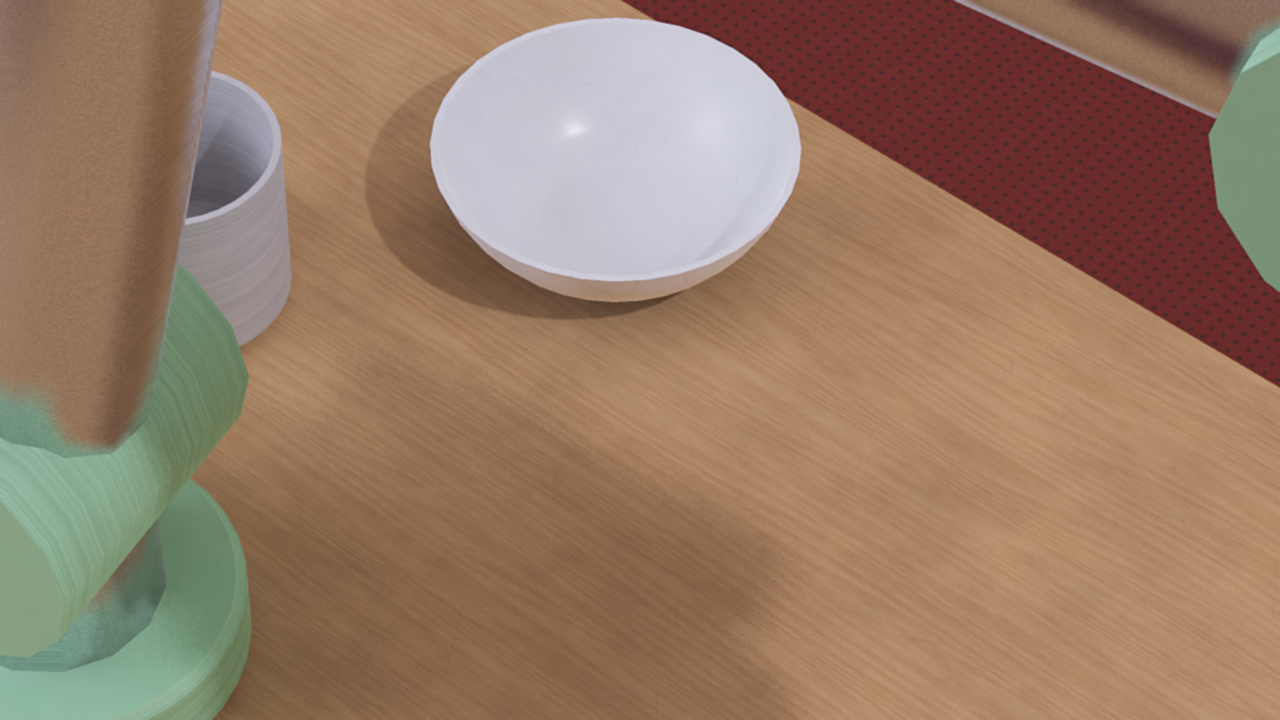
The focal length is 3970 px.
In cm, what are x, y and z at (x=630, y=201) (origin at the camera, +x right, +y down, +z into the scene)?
(-0.4, -6.6, 165.3)

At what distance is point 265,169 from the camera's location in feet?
5.270

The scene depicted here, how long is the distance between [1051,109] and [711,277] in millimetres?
1176

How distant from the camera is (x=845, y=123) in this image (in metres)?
2.757

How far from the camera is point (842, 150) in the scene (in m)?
1.681

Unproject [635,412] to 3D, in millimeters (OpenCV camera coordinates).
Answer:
(-2, 21, 1581)

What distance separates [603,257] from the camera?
5.353 ft

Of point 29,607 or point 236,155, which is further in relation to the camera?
point 236,155

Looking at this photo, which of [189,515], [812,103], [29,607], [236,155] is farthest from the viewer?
[812,103]

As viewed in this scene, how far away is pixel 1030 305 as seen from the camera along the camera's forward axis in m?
1.623

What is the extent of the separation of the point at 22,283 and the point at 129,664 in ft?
0.733

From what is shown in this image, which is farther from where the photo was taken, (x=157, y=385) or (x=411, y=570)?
(x=411, y=570)

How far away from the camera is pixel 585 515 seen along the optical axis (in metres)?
1.545

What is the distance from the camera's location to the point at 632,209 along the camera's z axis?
165.0cm

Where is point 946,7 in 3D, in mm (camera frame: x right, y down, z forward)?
(219, -252, 2837)

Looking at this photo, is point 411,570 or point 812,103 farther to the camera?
point 812,103

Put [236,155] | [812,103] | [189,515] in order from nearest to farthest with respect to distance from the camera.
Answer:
[189,515] < [236,155] < [812,103]

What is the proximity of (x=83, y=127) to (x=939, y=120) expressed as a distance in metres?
1.599

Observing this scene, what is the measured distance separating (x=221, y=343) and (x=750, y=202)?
0.303 meters

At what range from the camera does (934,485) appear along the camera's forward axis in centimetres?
155.8

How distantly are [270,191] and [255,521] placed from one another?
0.427 ft

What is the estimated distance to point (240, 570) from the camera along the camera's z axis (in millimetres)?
1482

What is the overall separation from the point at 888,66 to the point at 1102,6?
1.799m
